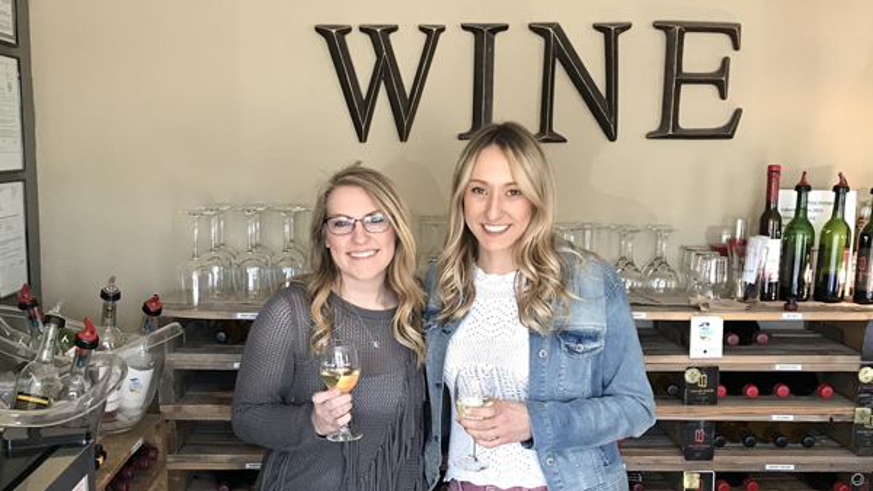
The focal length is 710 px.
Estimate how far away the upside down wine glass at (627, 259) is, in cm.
239.5
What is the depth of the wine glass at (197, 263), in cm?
227.9
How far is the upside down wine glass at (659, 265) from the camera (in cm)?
240.2
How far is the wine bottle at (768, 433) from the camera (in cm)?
245.7
